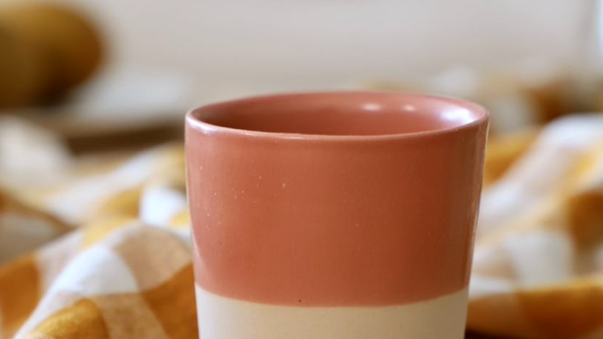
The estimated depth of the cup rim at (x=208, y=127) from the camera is 34.5cm.
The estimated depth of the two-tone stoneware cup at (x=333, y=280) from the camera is 33.9cm.
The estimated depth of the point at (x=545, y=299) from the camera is 44.9cm.
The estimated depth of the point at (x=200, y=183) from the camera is 35.2cm.
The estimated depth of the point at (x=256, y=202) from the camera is 34.0cm.
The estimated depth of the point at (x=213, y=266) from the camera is 35.3cm.
